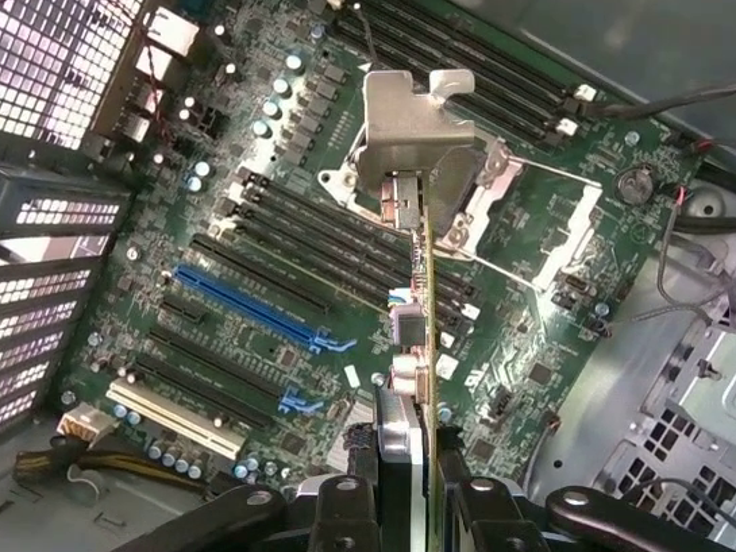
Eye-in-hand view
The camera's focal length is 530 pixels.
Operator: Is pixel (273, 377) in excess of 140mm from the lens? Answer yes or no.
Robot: Yes.
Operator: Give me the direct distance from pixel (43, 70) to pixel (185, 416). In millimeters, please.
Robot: ~196mm
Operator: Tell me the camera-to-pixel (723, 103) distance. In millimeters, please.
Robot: Estimated at 256mm.
